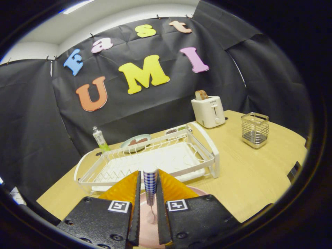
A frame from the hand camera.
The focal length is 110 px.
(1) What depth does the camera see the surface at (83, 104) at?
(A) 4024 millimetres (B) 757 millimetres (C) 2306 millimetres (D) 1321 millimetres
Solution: (B)
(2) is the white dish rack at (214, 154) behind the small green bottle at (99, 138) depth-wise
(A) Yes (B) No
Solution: (B)
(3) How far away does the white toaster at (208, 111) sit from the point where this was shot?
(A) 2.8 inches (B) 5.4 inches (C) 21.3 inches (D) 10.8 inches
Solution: (C)
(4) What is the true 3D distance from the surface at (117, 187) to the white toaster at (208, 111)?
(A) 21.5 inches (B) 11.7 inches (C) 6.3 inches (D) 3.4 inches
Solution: (A)
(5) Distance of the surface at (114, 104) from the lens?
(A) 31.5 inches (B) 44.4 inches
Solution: (A)
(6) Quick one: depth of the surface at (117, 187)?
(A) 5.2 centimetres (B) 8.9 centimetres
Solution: (B)
